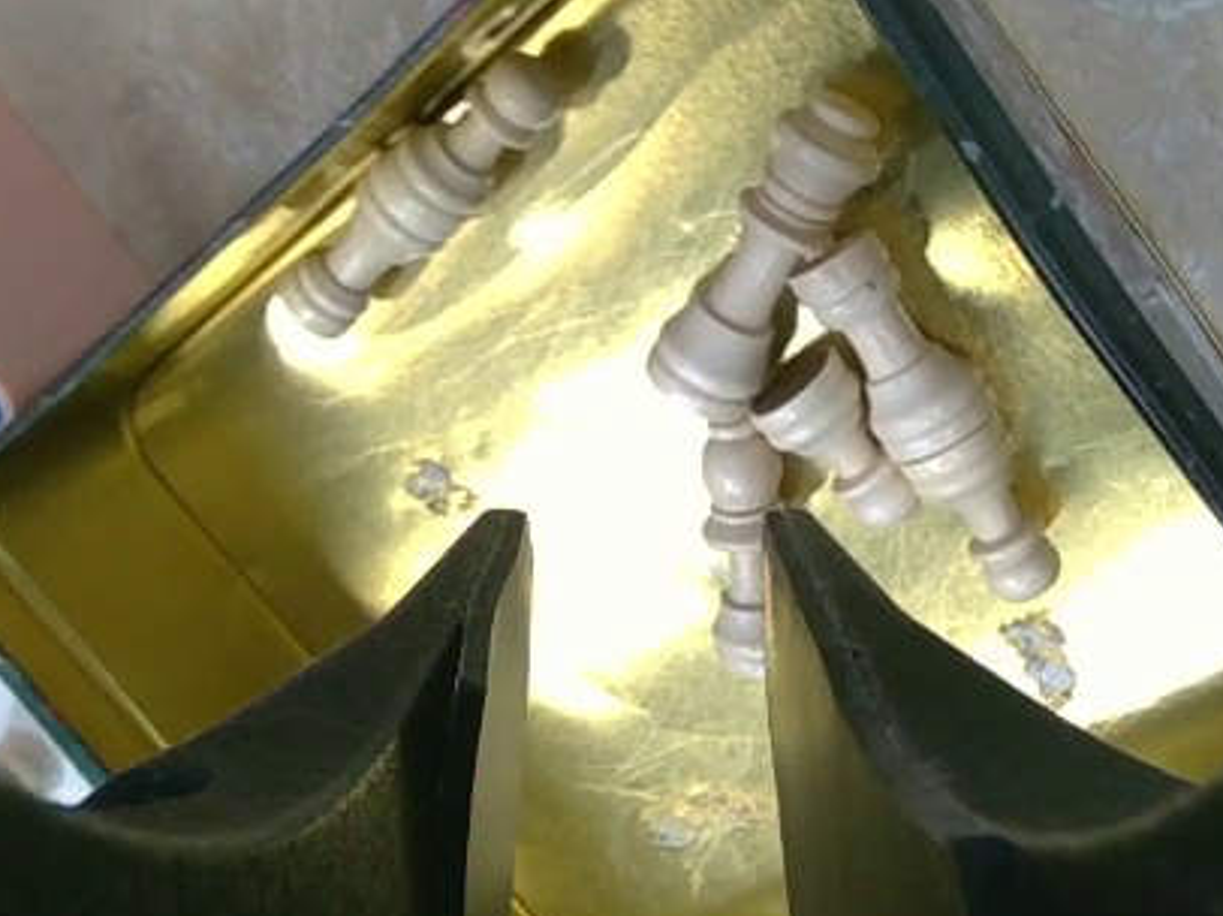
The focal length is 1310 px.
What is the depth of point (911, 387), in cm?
18.1
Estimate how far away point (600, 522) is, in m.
0.223
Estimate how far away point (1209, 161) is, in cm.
17.4
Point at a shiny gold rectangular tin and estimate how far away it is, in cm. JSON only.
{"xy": [206, 510], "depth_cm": 24.8}
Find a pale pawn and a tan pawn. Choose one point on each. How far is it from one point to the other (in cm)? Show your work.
Pale pawn: pixel (808, 414), depth ≈ 18.7 cm
Tan pawn: pixel (941, 435), depth ≈ 18.1 cm
Difference in the image plane ≈ 1.8 cm
Depth difference = 18.7 − 18.1 = 0.6 cm
Distance = √(difference in the image plane² + depth difference²) = √(1.8² + 0.6²) = 1.9 cm
